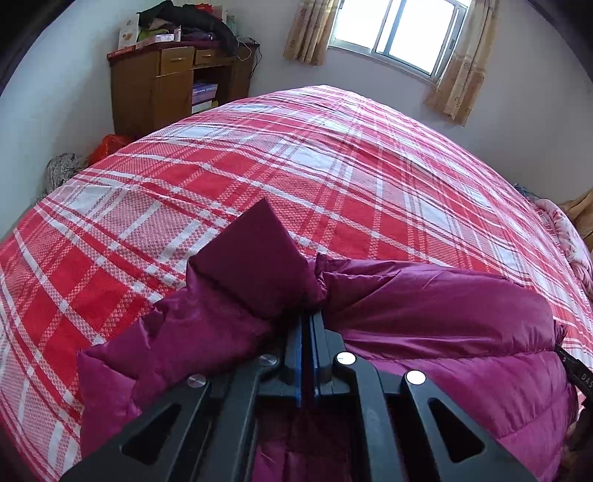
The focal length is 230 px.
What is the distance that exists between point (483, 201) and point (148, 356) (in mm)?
557

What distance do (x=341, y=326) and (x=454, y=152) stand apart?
847 millimetres

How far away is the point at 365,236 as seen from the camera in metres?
0.18

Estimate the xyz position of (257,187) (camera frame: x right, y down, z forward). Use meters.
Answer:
(-0.034, -0.054, 0.182)

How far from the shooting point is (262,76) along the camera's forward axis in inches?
61.52

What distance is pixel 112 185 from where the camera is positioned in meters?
0.15

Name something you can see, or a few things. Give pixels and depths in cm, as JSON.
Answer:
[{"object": "bed", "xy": [333, 167], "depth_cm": 24.2}, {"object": "wooden cabinet", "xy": [166, 85], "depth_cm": 84.6}]

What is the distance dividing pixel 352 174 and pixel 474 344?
0.21 meters

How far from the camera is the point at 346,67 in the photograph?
4.451 feet

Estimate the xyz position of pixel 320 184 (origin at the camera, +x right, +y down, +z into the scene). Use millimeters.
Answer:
(20, -66, 209)

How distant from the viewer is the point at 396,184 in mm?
260

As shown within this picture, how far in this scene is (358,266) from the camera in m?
0.14

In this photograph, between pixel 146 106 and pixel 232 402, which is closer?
pixel 232 402

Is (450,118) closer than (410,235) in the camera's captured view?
No

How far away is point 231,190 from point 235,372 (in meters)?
0.14

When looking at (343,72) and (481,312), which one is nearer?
(481,312)

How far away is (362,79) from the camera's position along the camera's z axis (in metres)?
1.40

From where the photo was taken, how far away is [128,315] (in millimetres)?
91
